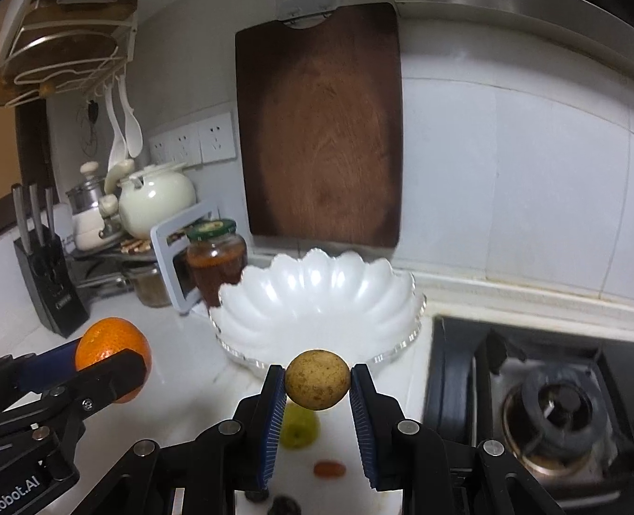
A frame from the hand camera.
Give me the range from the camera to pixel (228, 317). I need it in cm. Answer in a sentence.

The camera is separated from pixel (228, 317) by 37.6 centimeters.

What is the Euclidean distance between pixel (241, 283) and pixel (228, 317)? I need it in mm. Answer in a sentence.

From pixel (241, 283) to pixel (228, 317) it is 75 millimeters.

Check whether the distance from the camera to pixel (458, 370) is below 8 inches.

no

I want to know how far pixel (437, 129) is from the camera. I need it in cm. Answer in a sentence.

Relative to the camera, pixel (437, 129) sits at a depth of 37.0 centimeters.

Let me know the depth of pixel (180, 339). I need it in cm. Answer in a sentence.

The range from the camera to pixel (180, 339) is 41.4 centimeters.

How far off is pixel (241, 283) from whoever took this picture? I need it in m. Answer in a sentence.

The distance from the camera to pixel (241, 283) is 0.438 meters.

